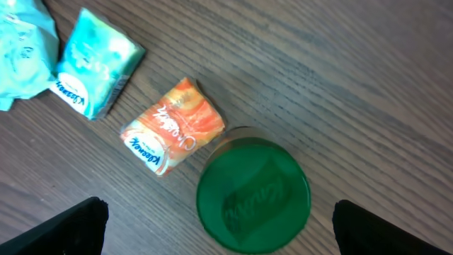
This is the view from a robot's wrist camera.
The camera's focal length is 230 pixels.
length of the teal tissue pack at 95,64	2.9 inches.
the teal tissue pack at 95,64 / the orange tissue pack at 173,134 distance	3.2 inches.
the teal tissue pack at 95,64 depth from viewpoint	7.0 inches.
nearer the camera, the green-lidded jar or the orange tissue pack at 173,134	The green-lidded jar.
